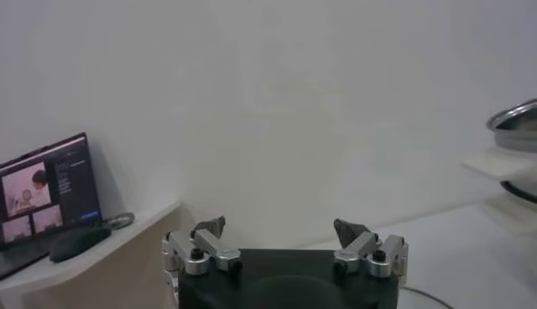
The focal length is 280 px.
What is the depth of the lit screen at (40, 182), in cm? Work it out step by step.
True span ≈ 23.4 cm
Edges: (32, 152), (54, 229)
Span in pixels = √((54 - 32)² + (229 - 152)²) = 80 px
Distance = focal length · true span / span in pixels = 280 · 23.4 / 80 = 81.9 cm
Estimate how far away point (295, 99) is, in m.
0.64
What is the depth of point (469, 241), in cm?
48.5
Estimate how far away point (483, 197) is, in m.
0.60
